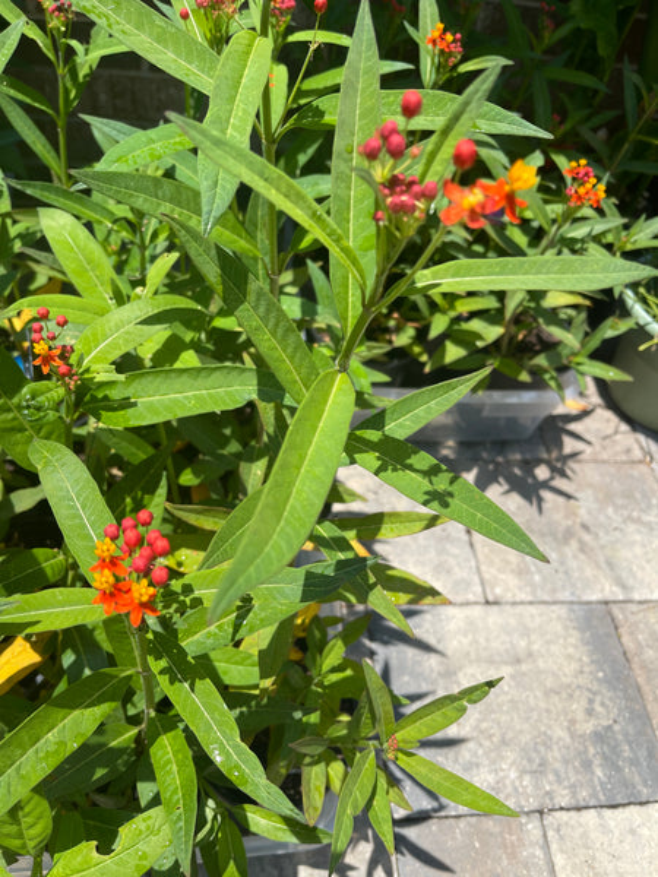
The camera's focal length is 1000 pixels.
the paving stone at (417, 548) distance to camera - 113.1 centimetres
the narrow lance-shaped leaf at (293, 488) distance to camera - 51.5 centimetres
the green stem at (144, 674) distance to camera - 63.7 centimetres
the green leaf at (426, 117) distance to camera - 63.6 centimetres
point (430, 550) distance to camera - 113.2 centimetres
